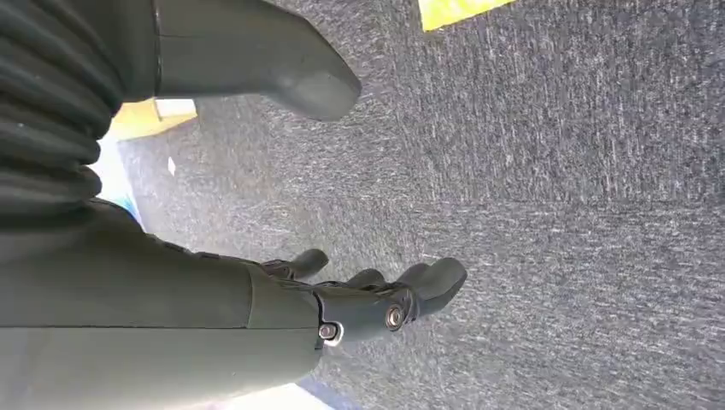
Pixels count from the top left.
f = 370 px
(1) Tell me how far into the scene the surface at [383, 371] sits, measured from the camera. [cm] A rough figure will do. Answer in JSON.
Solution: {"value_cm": 118}
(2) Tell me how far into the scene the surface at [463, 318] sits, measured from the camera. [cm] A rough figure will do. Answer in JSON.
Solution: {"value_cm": 87}
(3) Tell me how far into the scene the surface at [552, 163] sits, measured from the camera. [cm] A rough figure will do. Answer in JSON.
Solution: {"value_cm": 63}
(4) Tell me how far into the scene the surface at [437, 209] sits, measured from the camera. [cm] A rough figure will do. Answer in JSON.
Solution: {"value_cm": 83}
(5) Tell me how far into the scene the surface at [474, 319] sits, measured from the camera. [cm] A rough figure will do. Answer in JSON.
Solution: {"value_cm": 85}
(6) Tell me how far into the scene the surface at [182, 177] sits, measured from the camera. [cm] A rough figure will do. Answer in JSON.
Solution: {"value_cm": 192}
